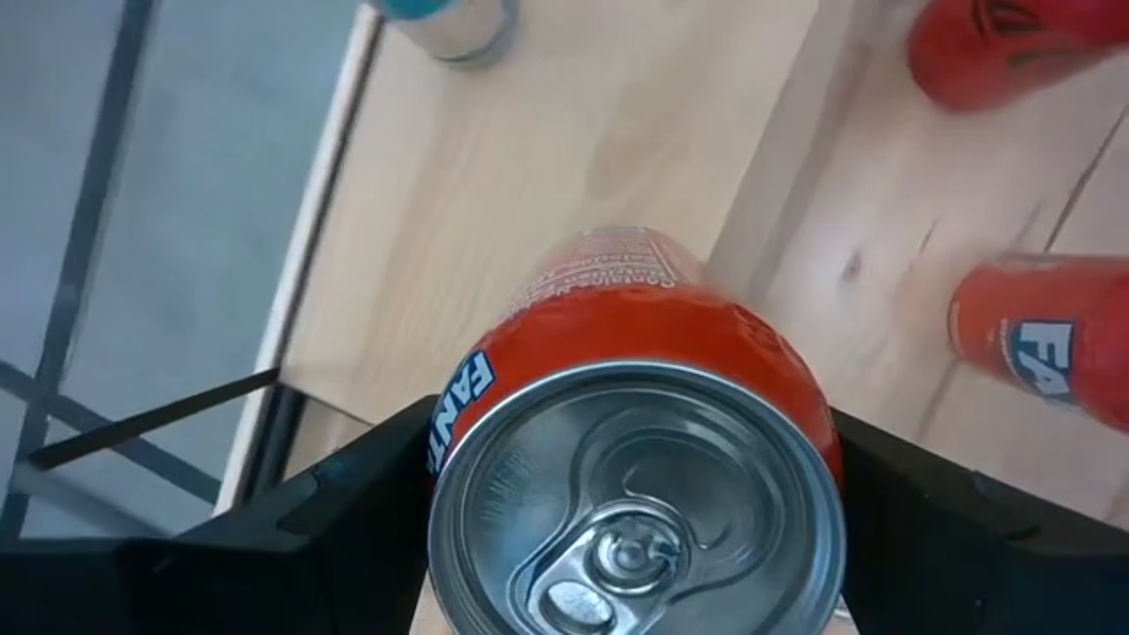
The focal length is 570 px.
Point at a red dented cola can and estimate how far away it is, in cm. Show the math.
Pixel: (637, 512)
Endpoints: (431, 431), (833, 431)
Size in the image = 833 - 431 = 402 px
True size ≈ 5.5 cm
Distance = focal length × true size / size in the image = 570 × 5.5 / 402 = 7.8 cm
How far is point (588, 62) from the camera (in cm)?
27.6
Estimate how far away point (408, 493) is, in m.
0.082
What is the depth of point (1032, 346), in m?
0.226
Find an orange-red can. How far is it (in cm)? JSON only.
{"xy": [1041, 302], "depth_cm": 22.8}
